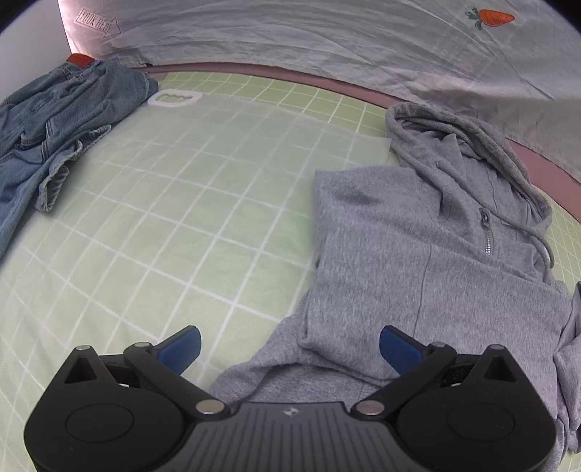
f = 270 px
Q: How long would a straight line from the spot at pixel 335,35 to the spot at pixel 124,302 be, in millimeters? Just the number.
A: 455
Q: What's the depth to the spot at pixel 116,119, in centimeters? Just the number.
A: 29.4
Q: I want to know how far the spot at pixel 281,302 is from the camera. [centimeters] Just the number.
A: 19.1
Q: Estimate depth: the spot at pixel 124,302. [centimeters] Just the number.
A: 18.1
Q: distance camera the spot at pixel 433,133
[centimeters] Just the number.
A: 31.7
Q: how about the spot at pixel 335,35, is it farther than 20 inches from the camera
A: No.
